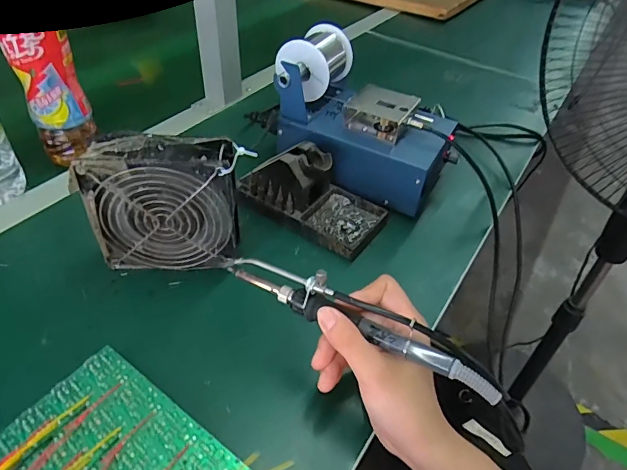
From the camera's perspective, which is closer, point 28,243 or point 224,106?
point 28,243

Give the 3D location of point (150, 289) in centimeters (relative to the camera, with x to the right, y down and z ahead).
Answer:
(-14.9, 4.9, 40.8)

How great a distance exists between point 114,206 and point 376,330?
232mm

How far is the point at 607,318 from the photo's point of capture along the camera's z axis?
52.81 inches

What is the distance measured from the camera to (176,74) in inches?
40.73

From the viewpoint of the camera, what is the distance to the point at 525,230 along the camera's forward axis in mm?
1499

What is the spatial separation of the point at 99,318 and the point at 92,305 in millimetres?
16

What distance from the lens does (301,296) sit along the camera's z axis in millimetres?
318

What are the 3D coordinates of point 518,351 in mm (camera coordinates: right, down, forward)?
(548, 311, 1194)

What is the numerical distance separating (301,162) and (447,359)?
24.1 cm

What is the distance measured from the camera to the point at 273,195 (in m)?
0.466

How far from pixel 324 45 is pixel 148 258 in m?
0.314

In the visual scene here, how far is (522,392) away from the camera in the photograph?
105.2 centimetres

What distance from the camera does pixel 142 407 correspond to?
31.2cm

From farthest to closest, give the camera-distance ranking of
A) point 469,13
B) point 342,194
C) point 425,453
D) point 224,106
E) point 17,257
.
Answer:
point 469,13 > point 224,106 > point 342,194 > point 17,257 > point 425,453

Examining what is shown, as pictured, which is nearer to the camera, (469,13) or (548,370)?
(469,13)

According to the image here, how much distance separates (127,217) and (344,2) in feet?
3.344

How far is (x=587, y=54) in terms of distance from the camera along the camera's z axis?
1.781ft

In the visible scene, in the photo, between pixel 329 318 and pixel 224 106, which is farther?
pixel 224 106

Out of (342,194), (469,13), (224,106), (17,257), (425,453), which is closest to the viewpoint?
(425,453)

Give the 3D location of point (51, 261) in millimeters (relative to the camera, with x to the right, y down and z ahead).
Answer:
(-244, 25, 416)

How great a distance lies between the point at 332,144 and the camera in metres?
0.487

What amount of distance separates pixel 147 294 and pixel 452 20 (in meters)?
0.943
